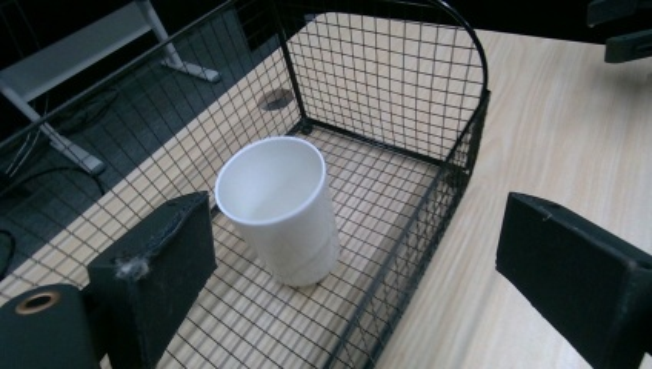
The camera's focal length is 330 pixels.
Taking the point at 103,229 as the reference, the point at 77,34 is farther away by 132 centimeters.
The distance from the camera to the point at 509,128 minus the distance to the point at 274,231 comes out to 16 centimeters.
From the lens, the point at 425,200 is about 19 centimeters away.
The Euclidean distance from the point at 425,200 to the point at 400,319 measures 11 centimeters.
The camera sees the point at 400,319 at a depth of 24 centimeters.
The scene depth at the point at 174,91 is 175 centimeters.
